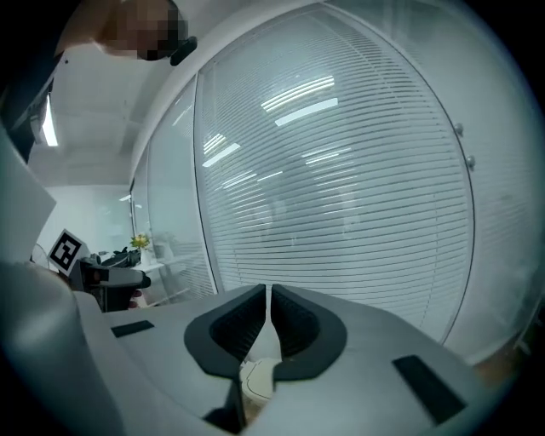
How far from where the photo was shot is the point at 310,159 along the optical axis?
0.30 m

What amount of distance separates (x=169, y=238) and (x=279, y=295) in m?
0.92

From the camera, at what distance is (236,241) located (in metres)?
0.44

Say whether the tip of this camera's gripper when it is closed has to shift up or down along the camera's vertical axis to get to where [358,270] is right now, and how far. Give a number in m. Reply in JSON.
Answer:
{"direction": "down", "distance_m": 0.082}

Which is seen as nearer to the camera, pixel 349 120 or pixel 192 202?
pixel 349 120

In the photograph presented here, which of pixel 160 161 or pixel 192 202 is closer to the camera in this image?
pixel 192 202

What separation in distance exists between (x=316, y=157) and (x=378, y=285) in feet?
1.18

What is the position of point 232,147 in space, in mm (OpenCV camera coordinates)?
(-145, -241, 419)

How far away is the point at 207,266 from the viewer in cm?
53.6

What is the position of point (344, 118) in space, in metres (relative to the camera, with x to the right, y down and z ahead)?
(0.177, -0.241, 0.253)

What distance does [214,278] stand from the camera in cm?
52.2

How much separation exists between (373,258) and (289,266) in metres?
0.22

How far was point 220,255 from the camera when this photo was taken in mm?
488

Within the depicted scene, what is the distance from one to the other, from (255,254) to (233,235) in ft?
0.35

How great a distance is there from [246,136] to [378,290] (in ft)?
1.95

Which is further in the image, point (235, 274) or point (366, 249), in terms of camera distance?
point (235, 274)

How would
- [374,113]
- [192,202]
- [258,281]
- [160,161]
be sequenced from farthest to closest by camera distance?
1. [160,161]
2. [192,202]
3. [258,281]
4. [374,113]

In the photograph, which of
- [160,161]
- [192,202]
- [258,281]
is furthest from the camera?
[160,161]

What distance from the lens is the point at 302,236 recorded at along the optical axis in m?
0.33

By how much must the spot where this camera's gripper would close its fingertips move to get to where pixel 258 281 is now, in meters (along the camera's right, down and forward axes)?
(-0.044, 0.173, 0.301)

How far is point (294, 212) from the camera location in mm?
336

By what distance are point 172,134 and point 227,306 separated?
106.3 cm

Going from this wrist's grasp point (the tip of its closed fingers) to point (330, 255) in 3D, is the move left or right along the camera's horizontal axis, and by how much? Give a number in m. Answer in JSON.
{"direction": "right", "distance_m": 0.150}

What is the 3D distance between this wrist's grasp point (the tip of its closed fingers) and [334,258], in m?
0.25

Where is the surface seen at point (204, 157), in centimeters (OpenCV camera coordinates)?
(-29.9, -24.9, 49.6)

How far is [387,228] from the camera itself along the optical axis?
23.3 centimetres

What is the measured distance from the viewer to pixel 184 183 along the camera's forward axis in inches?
22.74
